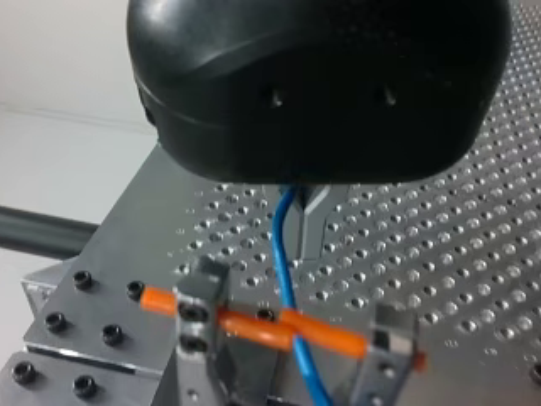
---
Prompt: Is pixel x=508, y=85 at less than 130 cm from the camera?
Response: yes

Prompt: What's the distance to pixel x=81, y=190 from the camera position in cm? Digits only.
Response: 143.2

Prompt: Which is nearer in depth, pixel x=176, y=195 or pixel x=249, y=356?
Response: pixel x=249, y=356

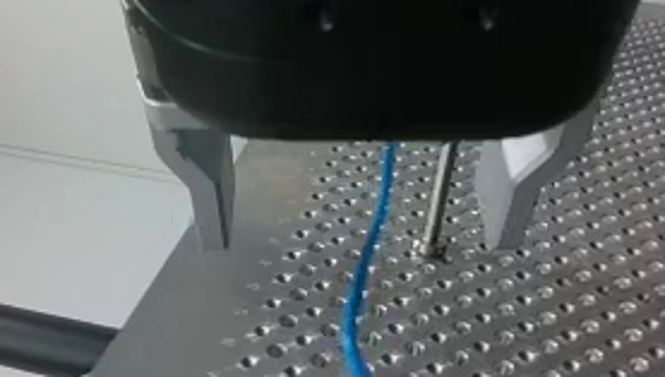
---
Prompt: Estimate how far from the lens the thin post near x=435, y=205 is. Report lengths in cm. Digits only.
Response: 38.7

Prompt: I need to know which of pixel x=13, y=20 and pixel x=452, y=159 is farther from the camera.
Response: pixel x=13, y=20

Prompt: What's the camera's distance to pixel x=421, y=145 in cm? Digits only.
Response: 50.3

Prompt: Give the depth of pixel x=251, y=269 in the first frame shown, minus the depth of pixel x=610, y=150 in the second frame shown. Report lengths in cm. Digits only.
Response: -22.0

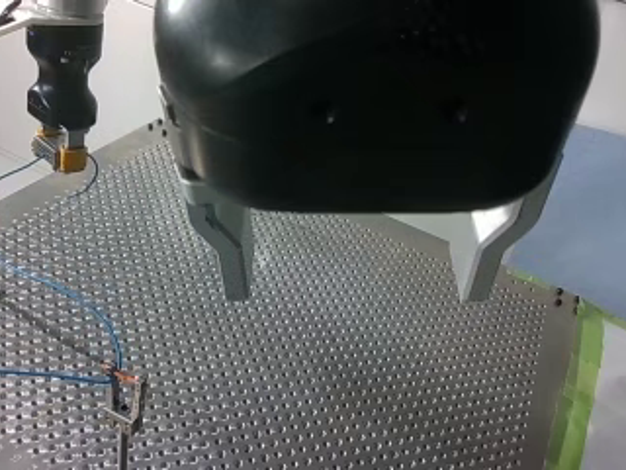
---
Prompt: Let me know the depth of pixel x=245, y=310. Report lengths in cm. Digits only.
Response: 77.9

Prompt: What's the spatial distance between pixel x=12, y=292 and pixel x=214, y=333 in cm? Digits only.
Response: 24.6

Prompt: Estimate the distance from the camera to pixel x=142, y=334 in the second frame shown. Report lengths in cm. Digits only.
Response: 33.0

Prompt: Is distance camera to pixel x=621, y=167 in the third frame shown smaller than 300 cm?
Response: yes

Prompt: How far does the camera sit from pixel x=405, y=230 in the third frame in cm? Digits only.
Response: 102.3

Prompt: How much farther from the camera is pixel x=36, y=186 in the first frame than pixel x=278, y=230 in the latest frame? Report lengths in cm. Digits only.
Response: 48.6

